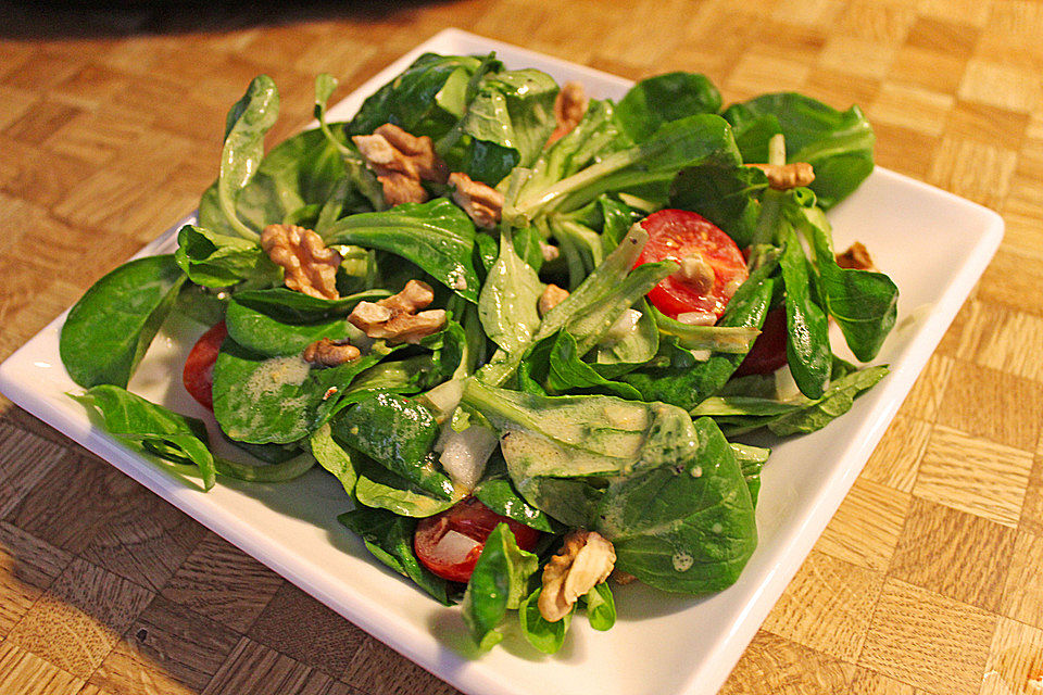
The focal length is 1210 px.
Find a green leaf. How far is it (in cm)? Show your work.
Location: (579, 431)
Opposite edges: (462, 401), (688, 442)
Size in pixels = √((688 - 462)² + (442 - 401)²) = 230 px
Physical size ≈ 4.7 cm
Distance = focal length · physical size / size in pixels = 1210 · 4.7 / 230 = 24.7 cm
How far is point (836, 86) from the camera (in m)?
0.425
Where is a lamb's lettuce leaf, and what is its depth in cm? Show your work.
Location: (808, 139)
Opposite edges: (730, 105), (871, 167)
Size in pixels = √((871 - 730)² + (167 - 105)²) = 154 px
Physical size ≈ 4.1 cm
Distance = focal length · physical size / size in pixels = 1210 · 4.1 / 154 = 32.2 cm
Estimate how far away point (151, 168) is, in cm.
40.2
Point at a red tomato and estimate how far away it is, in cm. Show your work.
Location: (463, 538)
Opposite edges: (414, 550), (535, 529)
Size in pixels = √((535 - 414)² + (550 - 529)²) = 123 px
Physical size ≈ 2.6 cm
Distance = focal length · physical size / size in pixels = 1210 · 2.6 / 123 = 25.6 cm
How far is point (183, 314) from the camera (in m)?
0.304
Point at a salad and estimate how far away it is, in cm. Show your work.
Location: (510, 327)
Opposite edges: (60, 346), (894, 307)
Size in pixels = √((894 - 60)² + (346 - 307)²) = 835 px
Physical size ≈ 19.2 cm
Distance = focal length · physical size / size in pixels = 1210 · 19.2 / 835 = 27.8 cm
